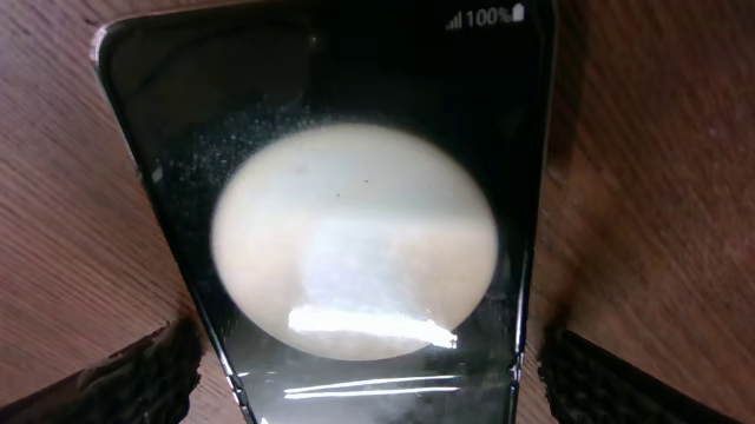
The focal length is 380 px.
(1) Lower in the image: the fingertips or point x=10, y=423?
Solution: point x=10, y=423
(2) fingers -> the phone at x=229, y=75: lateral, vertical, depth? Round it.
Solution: left: 2 centimetres, up: 6 centimetres, back: 1 centimetre
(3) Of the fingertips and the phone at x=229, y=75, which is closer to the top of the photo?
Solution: the phone at x=229, y=75
